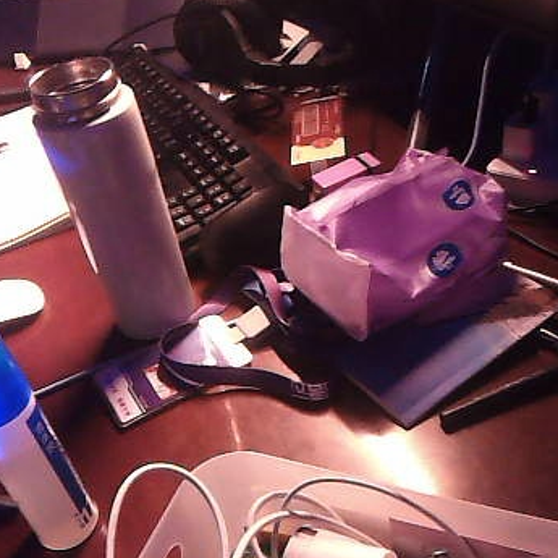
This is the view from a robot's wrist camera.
To reach the keyboard at pixel x=193, y=144, does the pinkish pouch need to go left or right, judging by the image?
left
Keeping the glue where it is, which way must the keyboard at pixel x=193, y=144 be moved to reach it, right or left?
left
Is the pinkish pouch too wide for the jaws at an opening of 14 centimetres?
no
